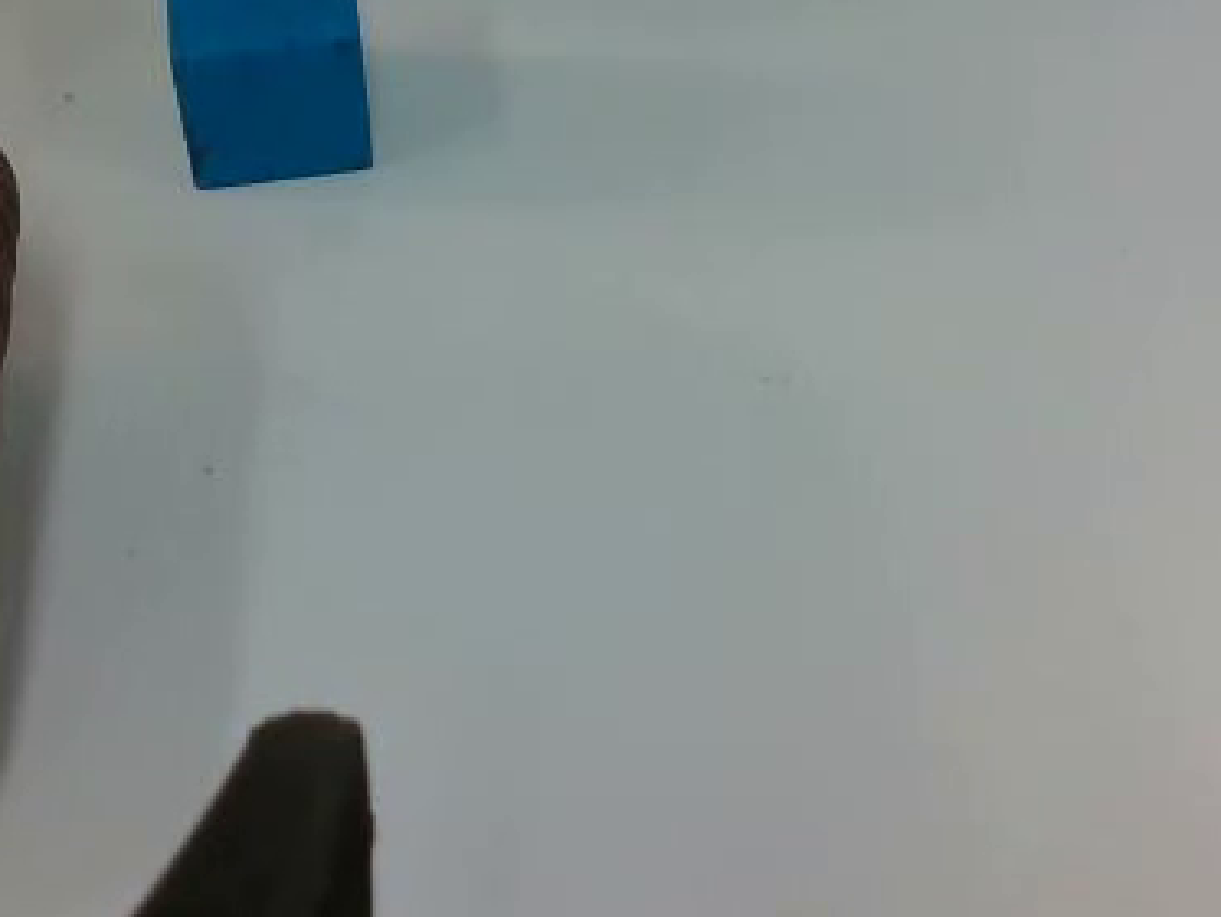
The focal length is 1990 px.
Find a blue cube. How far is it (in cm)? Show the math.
Position in the image: (270, 67)
Endpoints: (171, 64), (359, 40)
Span in the image = sqrt((359 - 171)^2 + (64 - 40)^2) = 190 px
Physical span: about 4.8 cm
Depth = focal length * physical span / span in the image = 1990 * 4.8 / 190 = 50.3 cm
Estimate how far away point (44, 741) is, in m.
0.431
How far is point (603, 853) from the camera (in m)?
0.409
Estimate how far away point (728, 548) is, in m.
0.456
